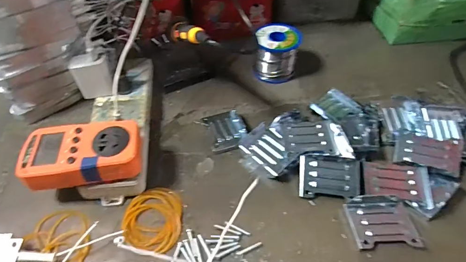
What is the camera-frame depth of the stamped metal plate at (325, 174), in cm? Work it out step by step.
Opposite edges: (299, 176), (360, 176)
True span across the line of sight ≈ 6.7 cm
Apparent span = 360 - 299 = 61 px
Focal length ≈ 320 px
Distance = focal length · true span / apparent span = 320 · 6.7 / 61 = 35.1 cm
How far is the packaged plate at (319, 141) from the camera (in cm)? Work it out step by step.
Opposite edges: (283, 139), (349, 141)
True span across the line of sight ≈ 7.7 cm
Apparent span = √((349 - 283)² + (141 - 139)²) = 66 px
Distance = focal length · true span / apparent span = 320 · 7.7 / 66 = 37.3 cm
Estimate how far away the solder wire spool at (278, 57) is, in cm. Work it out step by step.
Opposite edges: (278, 23), (278, 83)
True span across the line of sight ≈ 9.2 cm
Apparent span = 83 - 23 = 60 px
Distance = focal length · true span / apparent span = 320 · 9.2 / 60 = 49.1 cm
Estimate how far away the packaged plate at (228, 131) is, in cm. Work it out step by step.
Opposite edges: (212, 136), (247, 125)
True span across the line of sight ≈ 4.9 cm
Apparent span = √((247 - 212)² + (136 - 125)²) = 37 px
Distance = focal length · true span / apparent span = 320 · 4.9 / 37 = 42.4 cm
